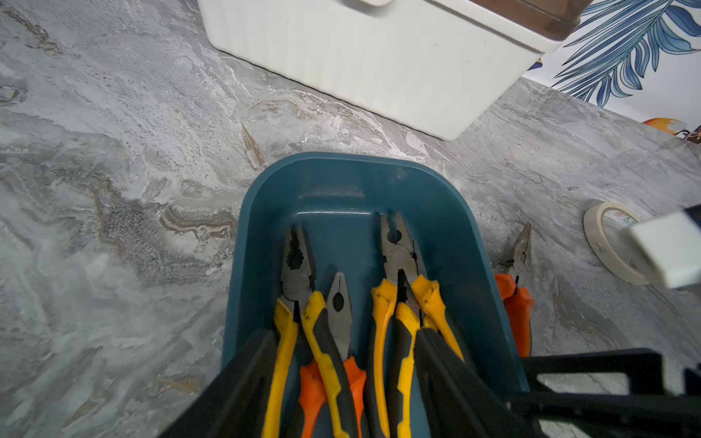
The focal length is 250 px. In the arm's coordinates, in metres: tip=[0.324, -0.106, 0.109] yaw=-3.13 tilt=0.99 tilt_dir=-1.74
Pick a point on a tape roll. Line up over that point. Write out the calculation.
Tape roll: at (602, 243)
Going straight down, the gripper lands at: (316, 346)
Error right in the image: about 0.333 m
Error up in the image: about 0.100 m
Image right, in the arm's axes = (cos(yaw), sin(yaw)) = (cos(-3.13), sin(-3.13)) = (-1.000, -0.012)
Image up, in the arm's axes = (-sin(yaw), cos(yaw)) = (0.012, -1.000)
Move = error right * image right + error up * image up = 0.333 * (-1.000, -0.012) + 0.100 * (0.012, -1.000) = (-0.332, -0.104) m
Goal = tip + move = (0.324, -0.106) + (-0.332, -0.104) = (-0.008, -0.210) m
Distance to move = sqrt((-0.332)^2 + (-0.104)^2) = 0.348 m
Already lined up (within 0.02 m)? 0.348 >= 0.02, so no
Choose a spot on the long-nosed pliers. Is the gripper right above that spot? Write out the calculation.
Long-nosed pliers: at (517, 303)
Going straight down, the gripper lands at: (316, 346)
Error right in the image: about 0.156 m
Error up in the image: about 0.029 m
Image right, in the arm's axes = (cos(yaw), sin(yaw)) = (cos(-3.13), sin(-3.13)) = (-1.000, -0.012)
Image up, in the arm's axes = (-sin(yaw), cos(yaw)) = (0.012, -1.000)
Move = error right * image right + error up * image up = 0.156 * (-1.000, -0.012) + 0.029 * (0.012, -1.000) = (-0.156, -0.031) m
Goal = tip + move = (0.324, -0.106) + (-0.156, -0.031) = (0.168, -0.137) m
Distance to move = sqrt((-0.156)^2 + (-0.031)^2) = 0.159 m
Lined up (within 0.02 m)? 0.159 >= 0.02, so no
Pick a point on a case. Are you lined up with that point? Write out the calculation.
Case: at (379, 57)
Going straight down, the gripper lands at: (316, 346)
Error right in the image: about 0.039 m
Error up in the image: about 0.225 m
Image right, in the arm's axes = (cos(yaw), sin(yaw)) = (cos(-3.13), sin(-3.13)) = (-1.000, -0.012)
Image up, in the arm's axes = (-sin(yaw), cos(yaw)) = (0.012, -1.000)
Move = error right * image right + error up * image up = 0.039 * (-1.000, -0.012) + 0.225 * (0.012, -1.000) = (-0.036, -0.225) m
Goal = tip + move = (0.324, -0.106) + (-0.036, -0.225) = (0.288, -0.331) m
Distance to move = sqrt((-0.036)^2 + (-0.225)^2) = 0.228 m
Lined up (within 0.02 m)? 0.228 >= 0.02, so no
